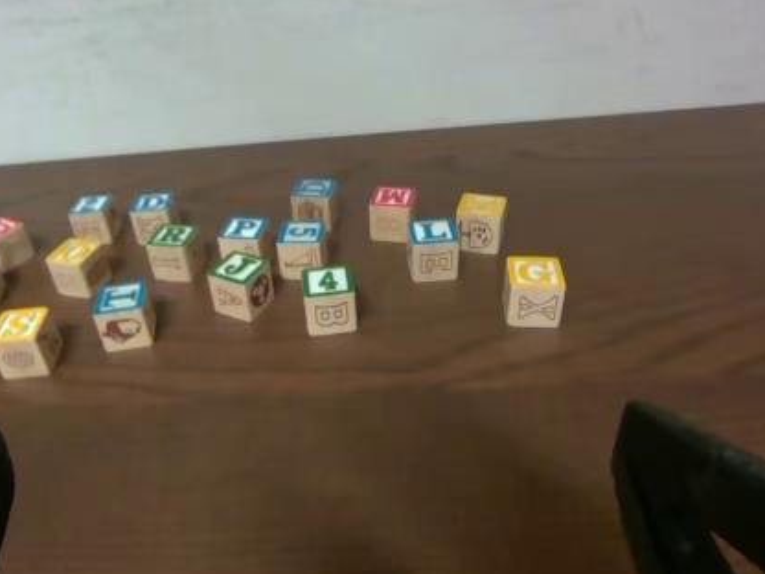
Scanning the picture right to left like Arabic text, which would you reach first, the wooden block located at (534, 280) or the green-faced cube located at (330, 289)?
The wooden block.
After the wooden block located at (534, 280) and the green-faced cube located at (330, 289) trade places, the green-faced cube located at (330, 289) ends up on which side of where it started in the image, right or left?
Right.
